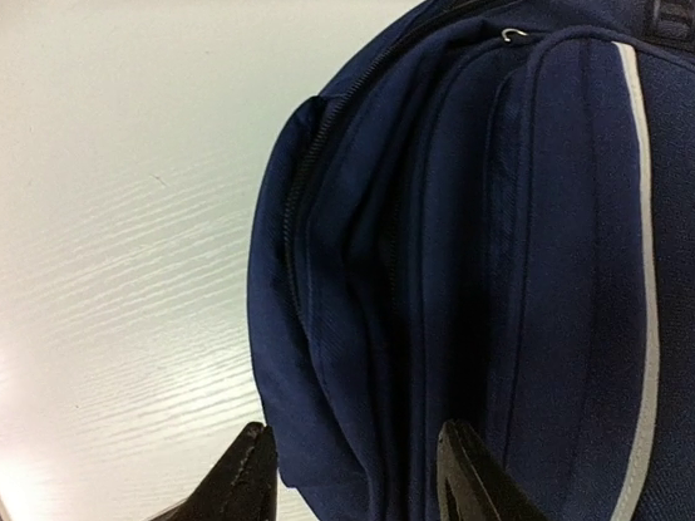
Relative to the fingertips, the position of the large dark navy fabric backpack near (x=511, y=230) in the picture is higher.
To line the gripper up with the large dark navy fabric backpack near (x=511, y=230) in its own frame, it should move 4.7 centimetres right and 2.5 centimetres up.
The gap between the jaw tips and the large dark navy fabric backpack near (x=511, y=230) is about 7.9 centimetres.
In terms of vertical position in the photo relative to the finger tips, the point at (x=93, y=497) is further down.
